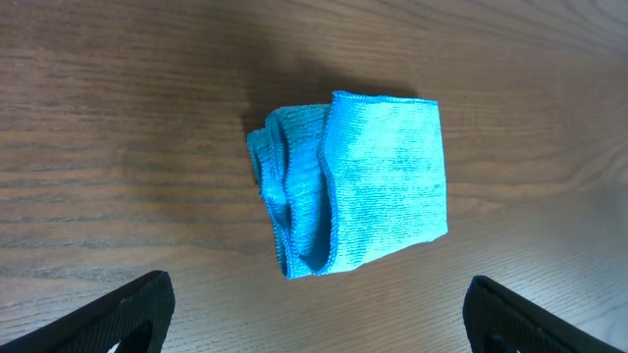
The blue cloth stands 55mm high.
